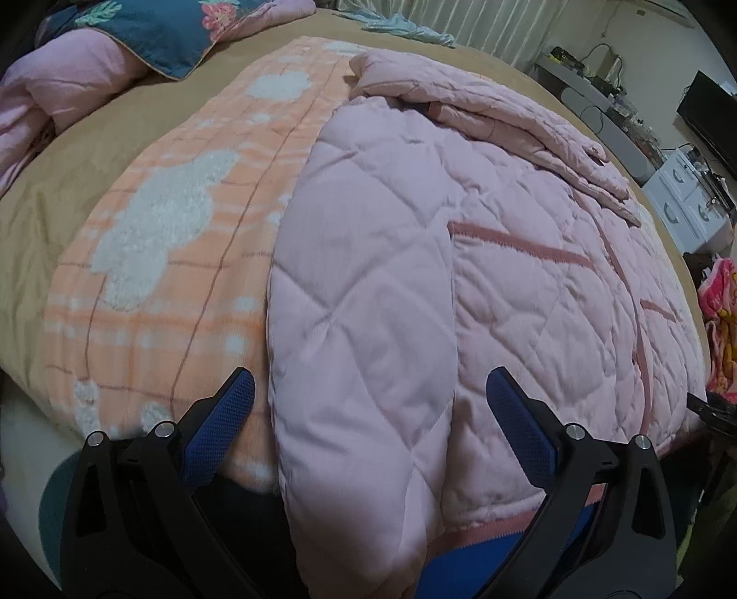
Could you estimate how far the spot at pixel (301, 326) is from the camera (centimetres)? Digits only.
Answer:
9.9
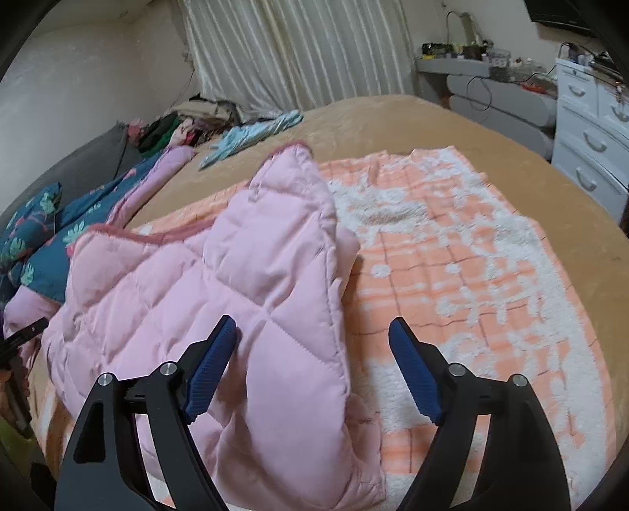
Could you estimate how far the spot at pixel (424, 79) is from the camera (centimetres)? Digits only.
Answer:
181.1
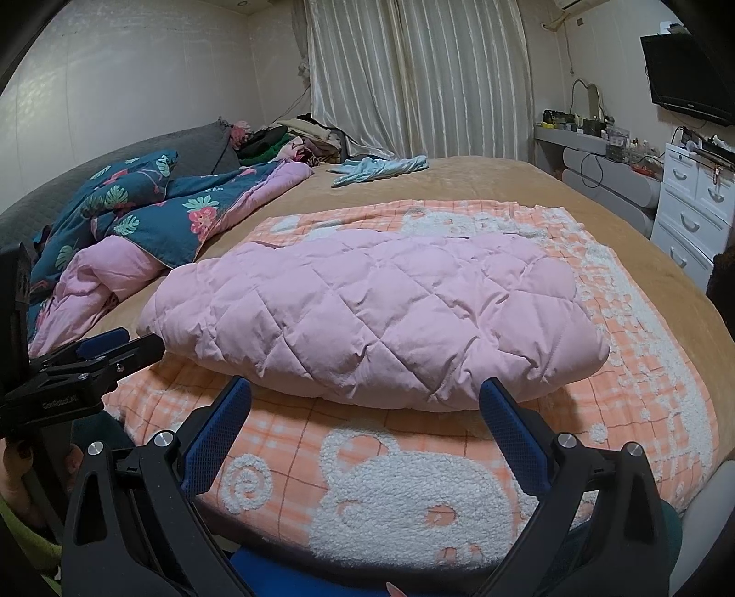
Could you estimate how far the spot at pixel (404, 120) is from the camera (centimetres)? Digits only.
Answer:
231.1
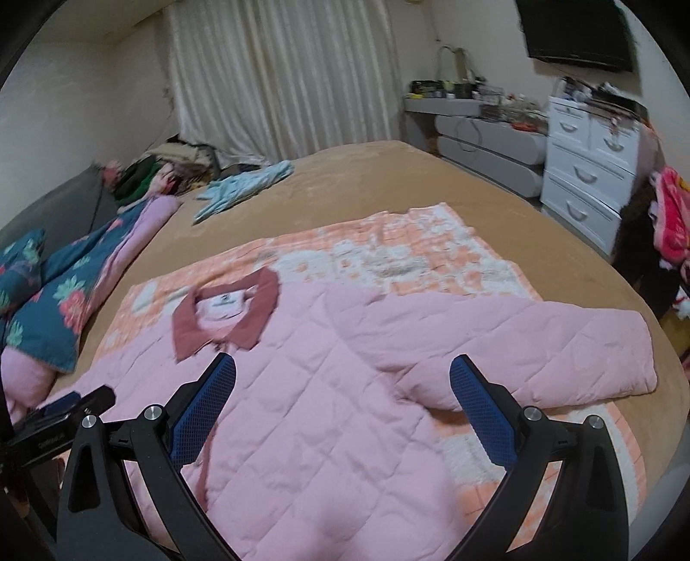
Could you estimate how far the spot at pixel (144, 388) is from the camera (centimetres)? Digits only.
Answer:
32.0
